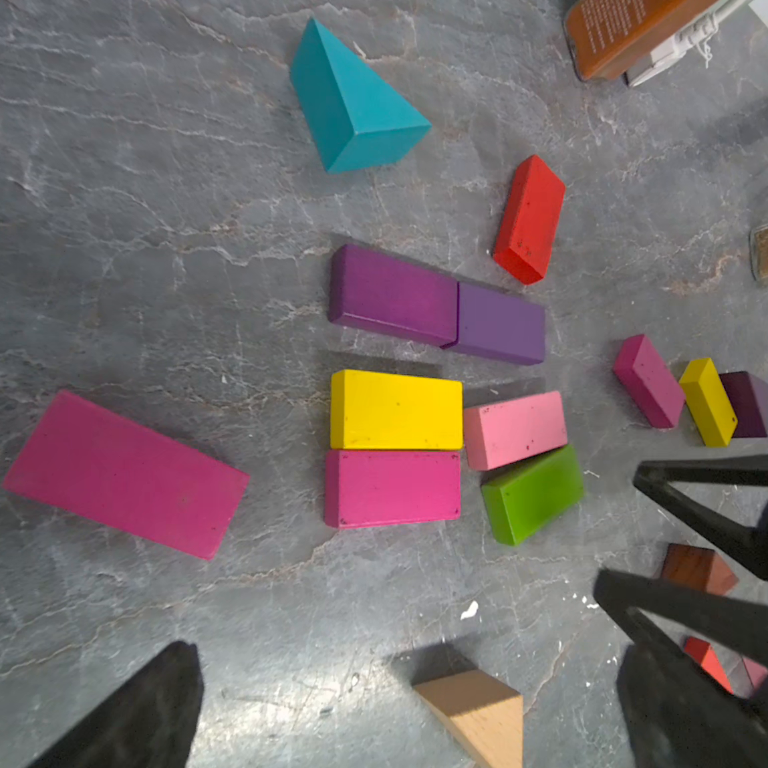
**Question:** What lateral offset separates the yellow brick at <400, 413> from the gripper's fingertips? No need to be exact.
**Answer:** 2 millimeters to the left

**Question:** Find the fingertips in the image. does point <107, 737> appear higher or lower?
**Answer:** Lower

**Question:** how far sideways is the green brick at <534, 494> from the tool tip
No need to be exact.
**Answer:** 66 millimeters to the right

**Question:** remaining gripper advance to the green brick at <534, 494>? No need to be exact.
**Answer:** 124 millimeters

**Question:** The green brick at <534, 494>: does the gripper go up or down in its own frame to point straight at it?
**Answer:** Down

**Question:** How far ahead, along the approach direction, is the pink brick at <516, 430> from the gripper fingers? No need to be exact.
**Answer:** 135 millimeters

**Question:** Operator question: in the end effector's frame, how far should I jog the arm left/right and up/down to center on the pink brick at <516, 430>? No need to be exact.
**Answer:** 56 millimeters to the right / 25 millimeters down

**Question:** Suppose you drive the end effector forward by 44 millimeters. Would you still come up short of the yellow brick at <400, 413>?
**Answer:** Yep

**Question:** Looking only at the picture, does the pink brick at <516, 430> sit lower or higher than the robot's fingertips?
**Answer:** Higher

